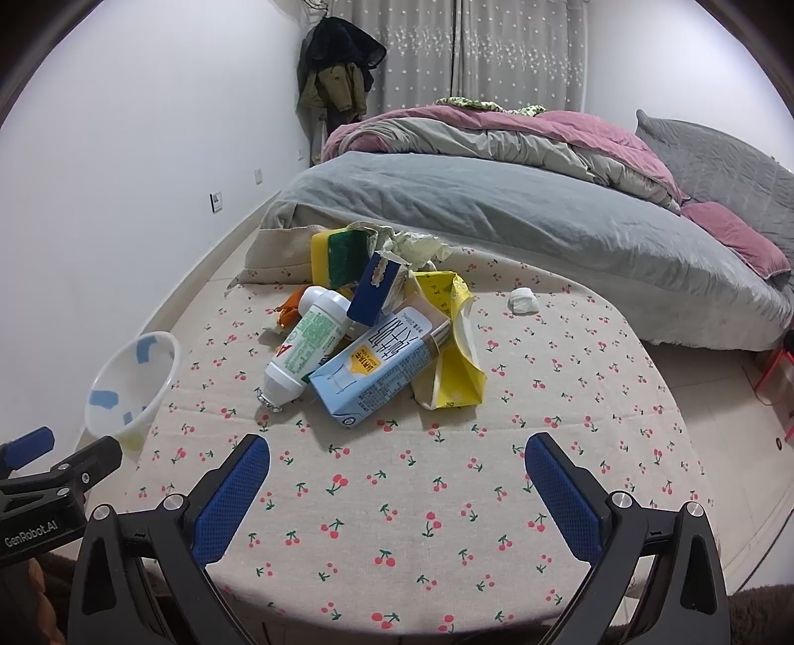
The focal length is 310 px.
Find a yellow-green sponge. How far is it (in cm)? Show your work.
Pixel: (340, 256)
Endpoints: (340, 228), (340, 287)
Size in pixels = 287 − 228 = 59 px
True size ≈ 6.1 cm
Depth = focal length × true size ÷ size in pixels = 310 × 6.1 ÷ 59 = 32.1 cm
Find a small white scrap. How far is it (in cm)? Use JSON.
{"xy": [522, 301], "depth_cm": 36.2}
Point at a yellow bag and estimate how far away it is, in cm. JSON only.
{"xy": [456, 384], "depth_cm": 25.2}
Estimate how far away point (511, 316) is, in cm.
36.2
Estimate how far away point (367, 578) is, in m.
0.161
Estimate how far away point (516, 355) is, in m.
0.313
